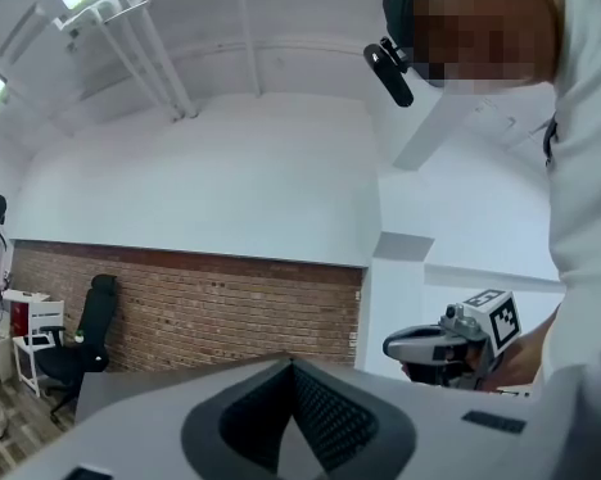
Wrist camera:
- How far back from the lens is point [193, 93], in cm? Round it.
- 168cm
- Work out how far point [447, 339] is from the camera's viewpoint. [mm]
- 190mm
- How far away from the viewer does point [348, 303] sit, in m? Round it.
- 1.39m
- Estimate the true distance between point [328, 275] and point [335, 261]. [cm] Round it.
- 16cm
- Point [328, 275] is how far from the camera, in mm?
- 1442mm
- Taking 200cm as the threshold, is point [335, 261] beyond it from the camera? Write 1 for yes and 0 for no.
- 0
